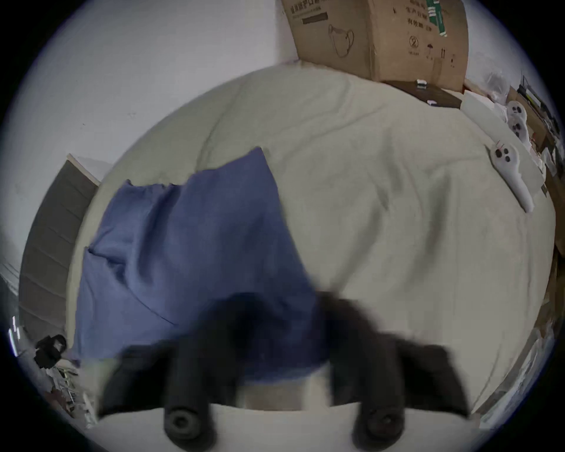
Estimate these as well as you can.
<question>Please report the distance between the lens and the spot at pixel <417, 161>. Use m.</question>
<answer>0.13 m from the camera.</answer>
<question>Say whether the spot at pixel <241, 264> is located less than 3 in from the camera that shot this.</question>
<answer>no</answer>
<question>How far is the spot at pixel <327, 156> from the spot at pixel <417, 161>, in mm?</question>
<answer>My estimate is 102 mm.</answer>
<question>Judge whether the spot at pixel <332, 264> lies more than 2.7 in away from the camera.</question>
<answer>yes</answer>
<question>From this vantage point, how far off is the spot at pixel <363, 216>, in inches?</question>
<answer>5 in or so.</answer>
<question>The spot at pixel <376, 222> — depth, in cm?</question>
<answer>Roughly 12 cm from the viewpoint.</answer>
